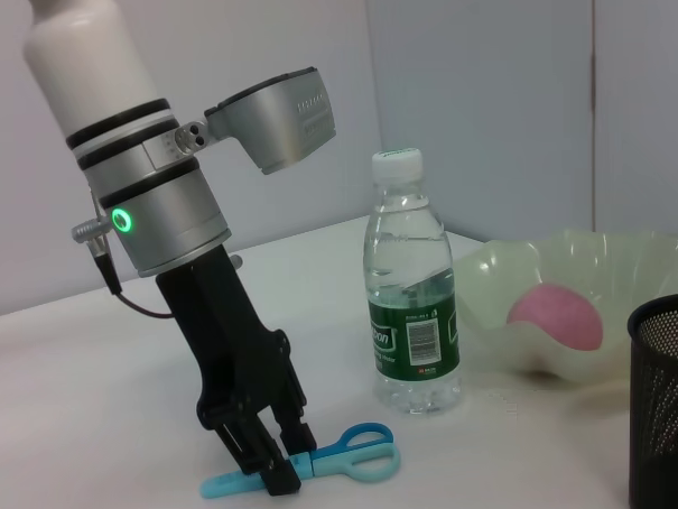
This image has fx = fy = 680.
Query: How far does the camera sit from pixel (275, 462)?
Result: 38.7 cm
Query: How far does the camera sit from pixel (65, 167)?
Result: 78.8 cm
Query: How far does the camera sit from pixel (556, 131)?
Result: 64.7 cm
